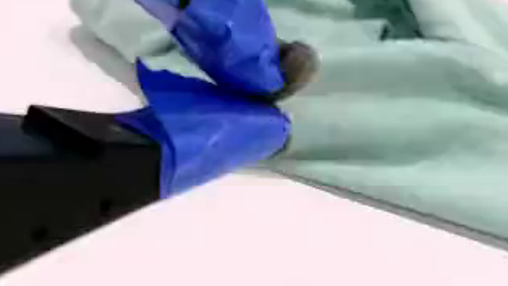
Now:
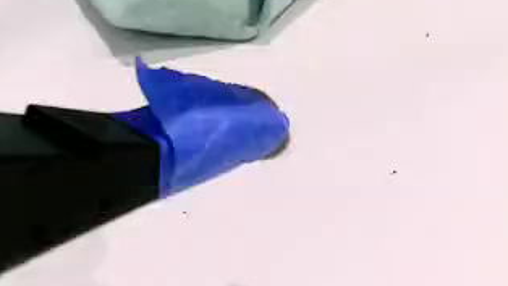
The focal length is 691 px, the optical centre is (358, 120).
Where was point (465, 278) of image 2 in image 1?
out of view
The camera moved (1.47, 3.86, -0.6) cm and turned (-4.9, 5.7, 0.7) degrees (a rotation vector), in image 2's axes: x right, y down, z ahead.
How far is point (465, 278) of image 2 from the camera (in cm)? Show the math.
Same point in image 1: out of view, so can't triangulate
Estimated depth ≈ 19.5 cm
